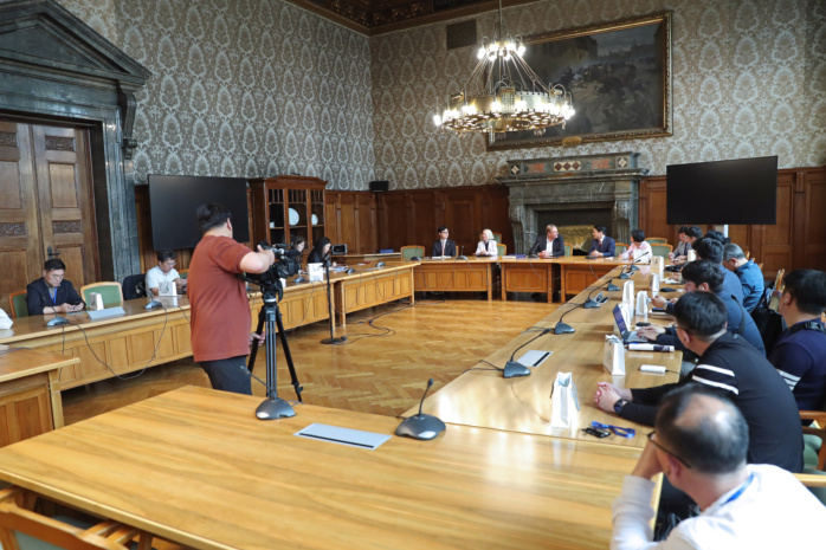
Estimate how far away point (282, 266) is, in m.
2.98
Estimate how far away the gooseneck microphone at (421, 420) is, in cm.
184.6
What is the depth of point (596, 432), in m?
2.01
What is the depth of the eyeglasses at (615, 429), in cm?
203.3
